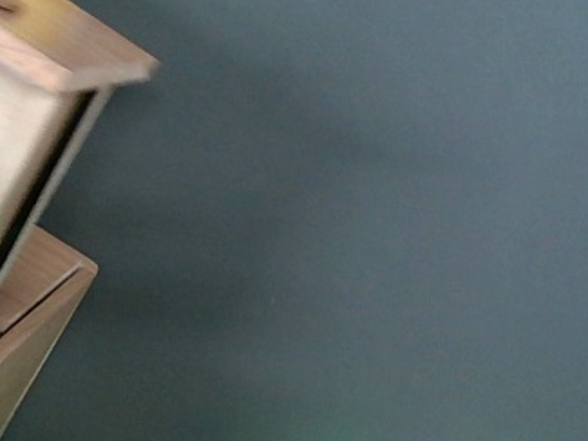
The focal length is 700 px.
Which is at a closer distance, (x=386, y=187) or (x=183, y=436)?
(x=386, y=187)

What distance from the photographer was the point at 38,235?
701 millimetres

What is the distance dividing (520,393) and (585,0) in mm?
393

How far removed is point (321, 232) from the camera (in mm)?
683

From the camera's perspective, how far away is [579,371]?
2.310 feet

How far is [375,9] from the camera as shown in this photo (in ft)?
2.014

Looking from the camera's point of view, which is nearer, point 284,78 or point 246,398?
point 284,78

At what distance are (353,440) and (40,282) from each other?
0.363 metres

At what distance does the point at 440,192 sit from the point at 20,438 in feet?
1.760

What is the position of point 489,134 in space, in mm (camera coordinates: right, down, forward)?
(181, -79, 638)

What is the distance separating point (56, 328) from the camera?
69.3 centimetres

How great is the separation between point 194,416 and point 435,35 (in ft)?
1.533

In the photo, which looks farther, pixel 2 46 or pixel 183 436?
pixel 183 436

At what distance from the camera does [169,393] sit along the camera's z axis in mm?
754

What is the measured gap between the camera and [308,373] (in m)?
0.732

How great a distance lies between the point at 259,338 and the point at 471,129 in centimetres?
30.0

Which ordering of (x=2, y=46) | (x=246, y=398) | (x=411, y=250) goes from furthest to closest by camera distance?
(x=246, y=398)
(x=411, y=250)
(x=2, y=46)

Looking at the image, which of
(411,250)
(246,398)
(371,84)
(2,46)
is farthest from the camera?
(246,398)

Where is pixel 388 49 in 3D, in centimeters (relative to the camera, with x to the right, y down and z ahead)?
(8.5, -15.4, 62.4)

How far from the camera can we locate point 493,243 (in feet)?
2.200

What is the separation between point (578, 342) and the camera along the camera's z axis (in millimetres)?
694

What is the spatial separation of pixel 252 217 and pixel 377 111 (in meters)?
0.159

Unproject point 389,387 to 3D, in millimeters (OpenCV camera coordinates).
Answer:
(101, 176, 729)
